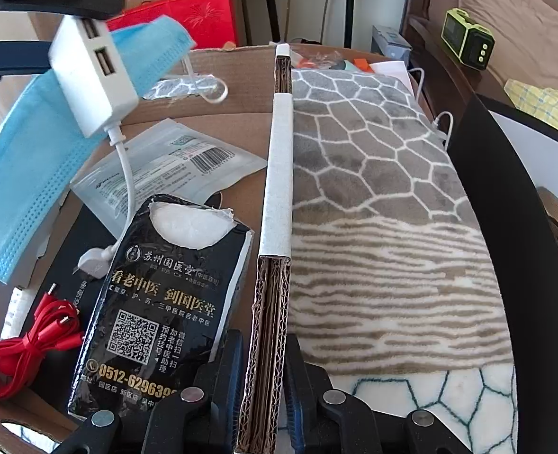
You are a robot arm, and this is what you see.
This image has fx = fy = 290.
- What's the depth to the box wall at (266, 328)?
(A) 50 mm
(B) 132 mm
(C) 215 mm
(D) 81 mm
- D
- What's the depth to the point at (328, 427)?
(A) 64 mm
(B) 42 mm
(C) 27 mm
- A
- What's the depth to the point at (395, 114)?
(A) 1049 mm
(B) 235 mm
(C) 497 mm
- B
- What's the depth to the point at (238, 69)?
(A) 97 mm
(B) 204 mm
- B
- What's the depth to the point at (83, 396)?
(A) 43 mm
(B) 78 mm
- B
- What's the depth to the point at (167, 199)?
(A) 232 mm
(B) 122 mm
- B
